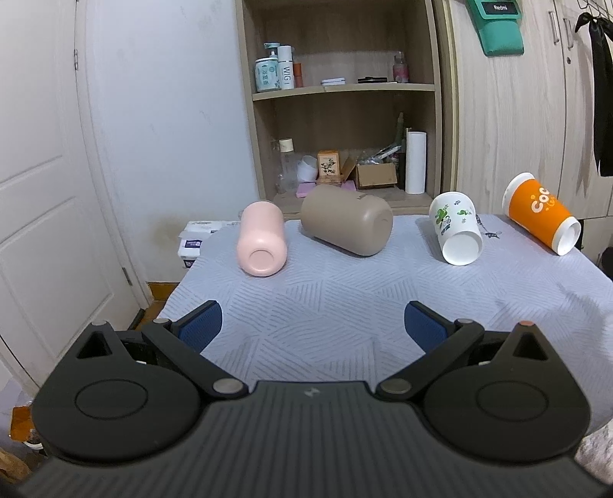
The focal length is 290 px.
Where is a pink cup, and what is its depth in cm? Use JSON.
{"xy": [261, 239], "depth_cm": 31.4}
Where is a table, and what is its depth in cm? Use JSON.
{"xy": [326, 291], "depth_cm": 30.3}
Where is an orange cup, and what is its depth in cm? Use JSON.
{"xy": [542, 218], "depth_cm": 31.8}
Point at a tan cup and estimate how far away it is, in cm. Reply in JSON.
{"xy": [347, 219], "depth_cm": 33.5}
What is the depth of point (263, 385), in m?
0.060
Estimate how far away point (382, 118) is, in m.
0.894
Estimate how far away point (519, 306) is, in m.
0.236
